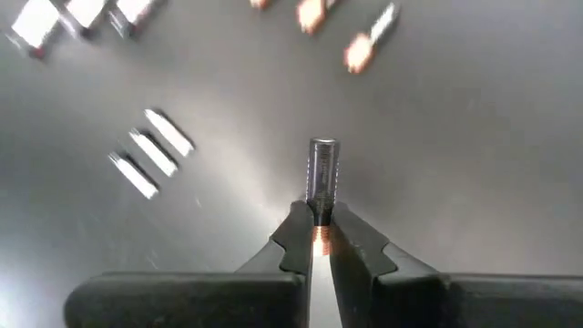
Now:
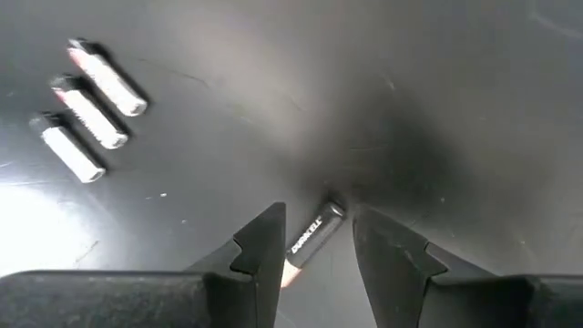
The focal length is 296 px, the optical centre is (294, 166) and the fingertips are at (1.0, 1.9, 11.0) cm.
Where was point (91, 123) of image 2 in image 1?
[153, 157]
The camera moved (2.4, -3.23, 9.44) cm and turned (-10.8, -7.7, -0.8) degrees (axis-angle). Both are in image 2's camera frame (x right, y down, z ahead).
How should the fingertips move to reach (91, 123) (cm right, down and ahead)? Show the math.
Same point in image 1: (153, 157)
Lens distortion: small
With the camera's turn undone = (153, 157) rotated by (10.8, 7.7, 0.8) degrees = (197, 100)
Shift in x = 197 − 91 = 106 px
Pixels from centre = 197 − 294 = -97 px
Depth = (focal length × move right − pixels from centre × move ahead) / shift = (296 × 2.4 − (-97) × 9.44) / 106 = (710.4 − (-915.68)) / 106 = 1626.08 / 106 = 15.3 cm
Right of the camera ≈ -10.6 cm
Down from the camera ≈ -2.3 cm
Offset = (right, down, depth) − fingertips = (-10.6, -2.3, 15.3) − (1.0, 1.9, 11.0) = (-11.6, -4.2, 4.3) cm
Between the fingers? no
